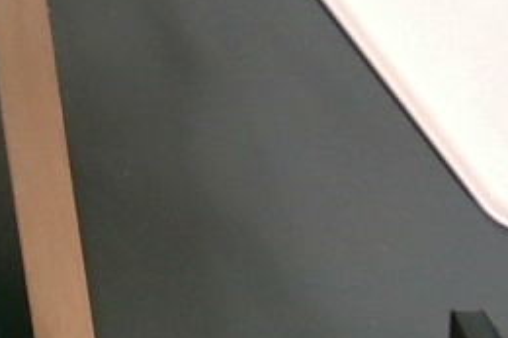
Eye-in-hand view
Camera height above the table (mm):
390
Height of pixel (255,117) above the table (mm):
0
